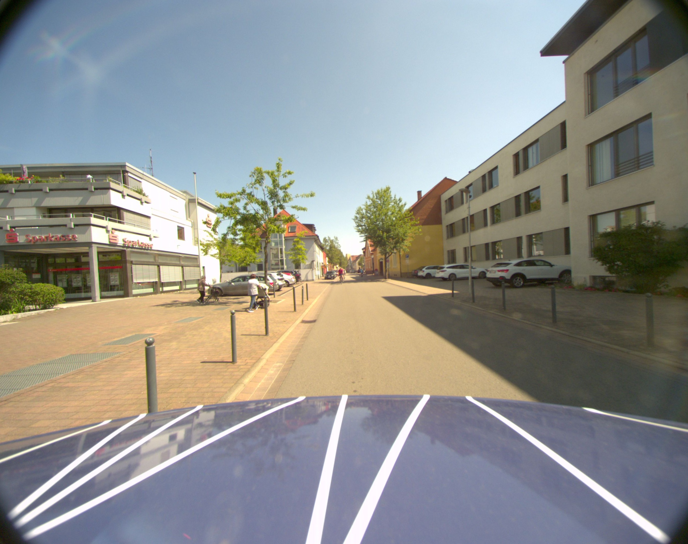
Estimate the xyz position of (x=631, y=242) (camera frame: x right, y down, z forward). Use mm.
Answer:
(9501, -1084, 8021)

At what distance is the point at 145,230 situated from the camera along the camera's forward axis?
18.7 metres

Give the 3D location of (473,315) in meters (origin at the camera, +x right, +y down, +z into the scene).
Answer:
(4.34, 1.36, 8.16)

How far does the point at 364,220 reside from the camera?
3258 centimetres

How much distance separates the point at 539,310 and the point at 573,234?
23.5 feet

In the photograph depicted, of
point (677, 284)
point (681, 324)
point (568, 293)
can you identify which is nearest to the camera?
point (681, 324)

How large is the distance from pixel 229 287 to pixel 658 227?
1995 centimetres

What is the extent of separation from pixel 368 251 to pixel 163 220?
4886 centimetres

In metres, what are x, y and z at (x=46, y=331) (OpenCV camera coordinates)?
(-9.55, 1.80, 7.72)

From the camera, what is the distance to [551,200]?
1603 cm

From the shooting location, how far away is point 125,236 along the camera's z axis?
52.8ft

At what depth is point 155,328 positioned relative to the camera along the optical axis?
25.6 feet

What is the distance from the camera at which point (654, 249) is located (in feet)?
27.6

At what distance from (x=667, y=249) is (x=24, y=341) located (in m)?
18.8

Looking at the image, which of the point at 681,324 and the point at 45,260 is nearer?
the point at 681,324

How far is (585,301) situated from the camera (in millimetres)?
8829

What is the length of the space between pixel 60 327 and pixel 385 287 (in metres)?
17.9

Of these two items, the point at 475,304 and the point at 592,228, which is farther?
the point at 592,228

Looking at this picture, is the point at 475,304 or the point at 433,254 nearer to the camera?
the point at 475,304

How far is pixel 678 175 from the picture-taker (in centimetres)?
818

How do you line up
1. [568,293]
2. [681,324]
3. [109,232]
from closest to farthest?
[681,324]
[568,293]
[109,232]

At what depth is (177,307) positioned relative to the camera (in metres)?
12.1

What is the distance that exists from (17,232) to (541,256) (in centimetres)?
3273
